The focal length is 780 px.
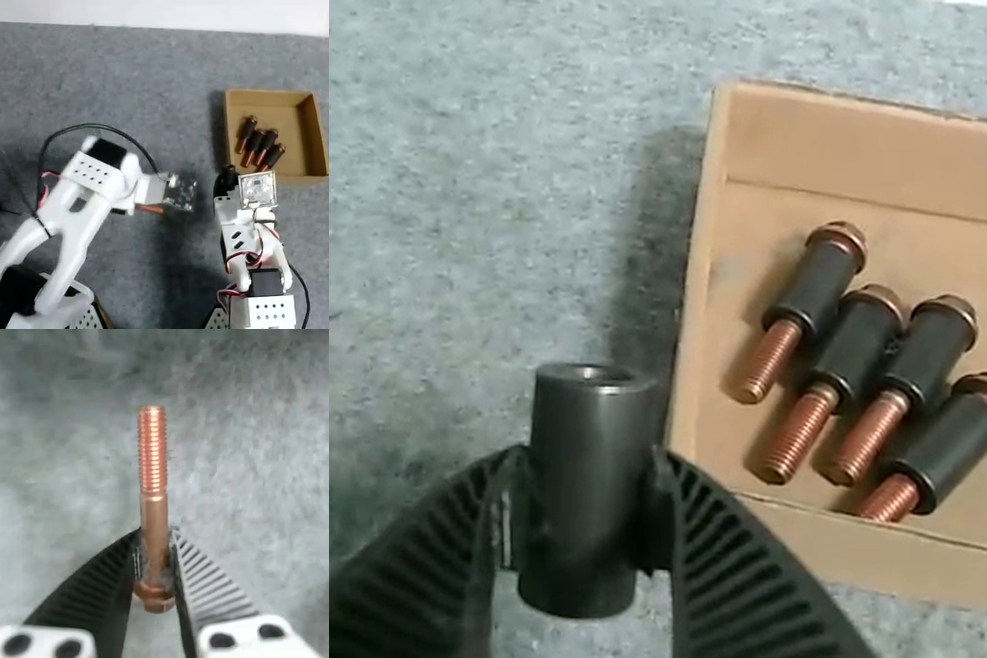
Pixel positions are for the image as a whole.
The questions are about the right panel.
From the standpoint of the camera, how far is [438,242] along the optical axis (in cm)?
25.9

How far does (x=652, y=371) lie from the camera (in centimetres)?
23.7

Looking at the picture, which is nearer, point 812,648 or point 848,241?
point 812,648

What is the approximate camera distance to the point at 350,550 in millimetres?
190

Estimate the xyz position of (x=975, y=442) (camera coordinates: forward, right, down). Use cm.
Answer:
(21.8, 8.7, 3.1)

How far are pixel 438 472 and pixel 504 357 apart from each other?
0.042 m

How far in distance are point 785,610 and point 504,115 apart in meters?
0.259

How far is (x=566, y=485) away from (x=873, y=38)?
0.334m

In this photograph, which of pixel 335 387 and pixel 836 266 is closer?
pixel 335 387

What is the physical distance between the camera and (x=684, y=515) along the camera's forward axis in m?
0.110

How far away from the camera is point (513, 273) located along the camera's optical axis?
25.5 centimetres

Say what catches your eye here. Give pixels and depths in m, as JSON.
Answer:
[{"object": "box", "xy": [882, 158], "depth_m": 0.283}, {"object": "black sleeve", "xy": [590, 427], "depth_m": 0.118}]

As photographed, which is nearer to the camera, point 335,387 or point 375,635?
point 375,635

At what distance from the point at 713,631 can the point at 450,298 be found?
17.7cm

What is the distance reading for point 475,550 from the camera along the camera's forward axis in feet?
0.326

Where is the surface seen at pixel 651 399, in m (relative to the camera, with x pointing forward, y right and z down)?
(0.123, -0.001, 0.011)

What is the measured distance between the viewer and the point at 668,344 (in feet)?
0.802

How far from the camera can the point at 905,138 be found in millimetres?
277
